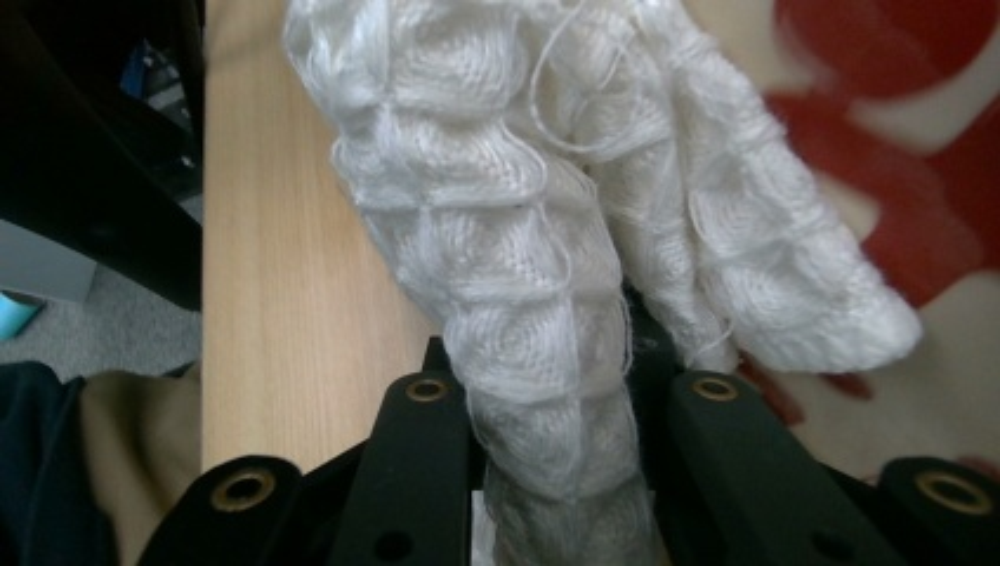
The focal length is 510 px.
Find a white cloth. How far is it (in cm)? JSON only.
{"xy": [531, 260], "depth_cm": 6.8}
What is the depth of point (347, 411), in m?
0.167
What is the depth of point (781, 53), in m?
0.156
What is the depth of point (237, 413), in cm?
18.0
